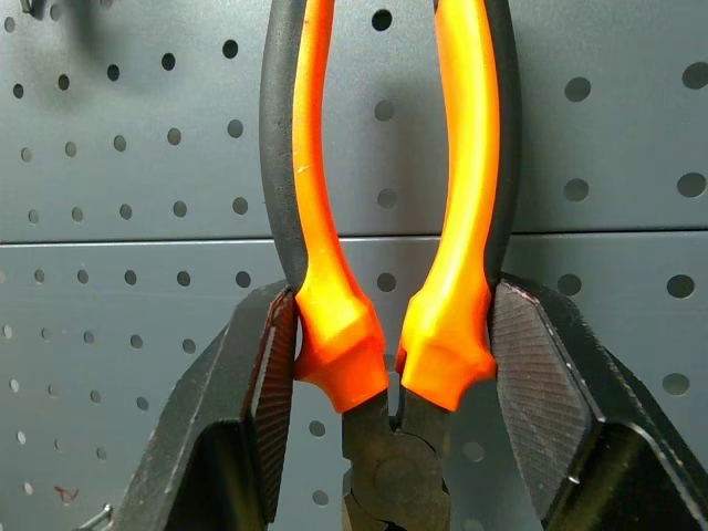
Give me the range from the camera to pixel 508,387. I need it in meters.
The camera is 0.083 m from pixel 508,387.
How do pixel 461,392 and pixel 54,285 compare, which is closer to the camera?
Pixel 461,392 sits closer.
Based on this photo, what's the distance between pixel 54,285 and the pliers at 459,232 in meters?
Close to 0.179 m.
